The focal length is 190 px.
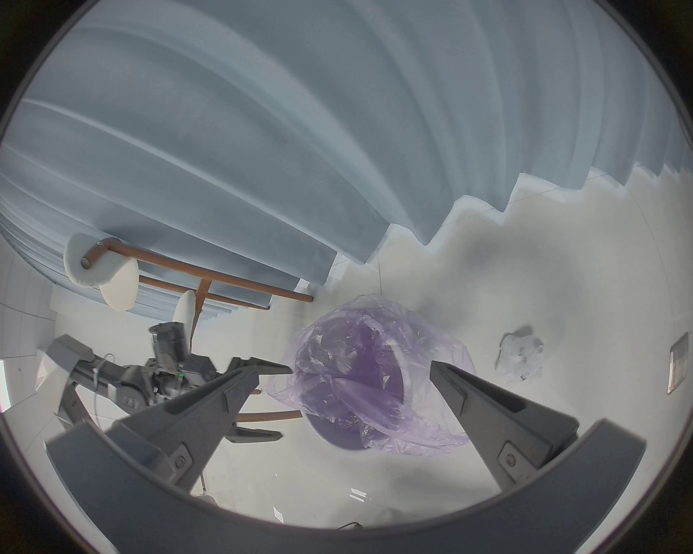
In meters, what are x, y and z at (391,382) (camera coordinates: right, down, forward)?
(0.061, 0.137, 0.222)

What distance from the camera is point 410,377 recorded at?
201 mm

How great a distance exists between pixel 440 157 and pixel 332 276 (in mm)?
506

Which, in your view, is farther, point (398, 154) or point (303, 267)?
point (303, 267)

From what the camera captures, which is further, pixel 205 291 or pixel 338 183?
pixel 205 291

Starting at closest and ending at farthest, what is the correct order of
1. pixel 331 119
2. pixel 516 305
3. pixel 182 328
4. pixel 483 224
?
pixel 331 119
pixel 182 328
pixel 516 305
pixel 483 224

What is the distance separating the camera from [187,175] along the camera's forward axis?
10.98 inches

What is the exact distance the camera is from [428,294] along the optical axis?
1.465 ft

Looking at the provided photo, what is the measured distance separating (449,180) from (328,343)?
0.407 metres

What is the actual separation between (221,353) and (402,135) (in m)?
1.635

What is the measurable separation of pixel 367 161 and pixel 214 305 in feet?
4.258

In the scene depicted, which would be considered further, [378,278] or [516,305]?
[378,278]

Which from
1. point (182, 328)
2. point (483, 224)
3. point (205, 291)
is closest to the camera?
point (182, 328)

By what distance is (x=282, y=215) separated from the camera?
0.340m

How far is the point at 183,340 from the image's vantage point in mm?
205

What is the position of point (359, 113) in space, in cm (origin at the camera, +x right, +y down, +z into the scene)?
(1.7, -20.3, 18.1)

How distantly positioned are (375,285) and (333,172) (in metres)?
0.334

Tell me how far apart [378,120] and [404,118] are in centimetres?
4.8

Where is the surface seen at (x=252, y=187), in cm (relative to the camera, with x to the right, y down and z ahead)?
(-15.9, -15.7, 28.2)

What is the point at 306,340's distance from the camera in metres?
0.332

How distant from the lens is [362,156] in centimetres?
21.7

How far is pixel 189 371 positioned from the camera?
16.7 centimetres

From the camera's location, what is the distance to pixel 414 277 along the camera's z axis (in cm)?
48.2
